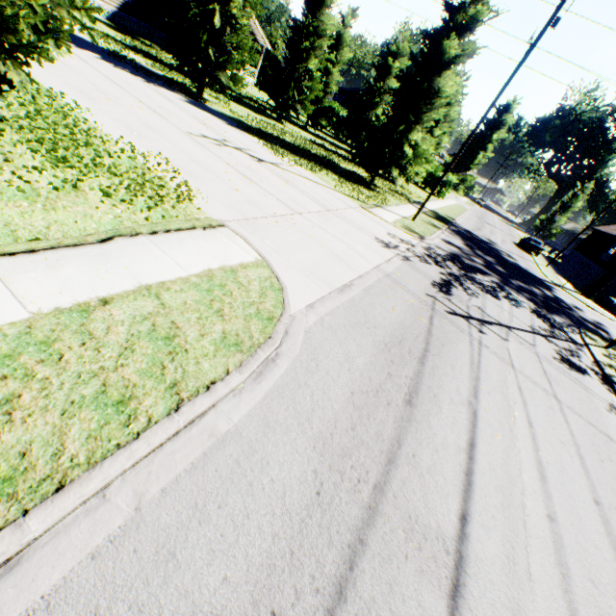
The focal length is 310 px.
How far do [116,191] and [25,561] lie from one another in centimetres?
632

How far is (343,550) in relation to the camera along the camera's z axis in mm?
3207

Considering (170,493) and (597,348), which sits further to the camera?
(597,348)

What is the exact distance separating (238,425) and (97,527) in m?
1.55

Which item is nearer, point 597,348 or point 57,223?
point 57,223

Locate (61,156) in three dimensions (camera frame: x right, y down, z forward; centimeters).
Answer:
(-526, -323, 657)

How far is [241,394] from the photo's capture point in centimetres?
411

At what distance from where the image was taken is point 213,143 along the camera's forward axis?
12.5m

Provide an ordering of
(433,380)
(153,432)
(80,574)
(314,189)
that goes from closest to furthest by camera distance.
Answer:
(80,574) < (153,432) < (433,380) < (314,189)

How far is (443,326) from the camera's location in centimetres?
872

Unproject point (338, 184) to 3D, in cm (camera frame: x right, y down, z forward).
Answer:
(170, -693, 1727)

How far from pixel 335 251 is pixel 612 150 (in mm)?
99760

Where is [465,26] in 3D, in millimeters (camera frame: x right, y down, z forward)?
(8646, -15468, 16922)

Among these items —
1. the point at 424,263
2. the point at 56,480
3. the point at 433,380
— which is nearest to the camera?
the point at 56,480

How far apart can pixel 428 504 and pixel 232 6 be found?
22.1 metres

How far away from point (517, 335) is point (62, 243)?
13.1 meters

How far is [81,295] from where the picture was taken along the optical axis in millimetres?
4035

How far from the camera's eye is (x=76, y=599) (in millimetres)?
2199

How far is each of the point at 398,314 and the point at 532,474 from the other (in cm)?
413

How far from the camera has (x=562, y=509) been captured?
5156 mm

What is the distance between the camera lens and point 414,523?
379cm

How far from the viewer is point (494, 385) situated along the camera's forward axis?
7.42 metres

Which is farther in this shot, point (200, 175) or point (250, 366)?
point (200, 175)
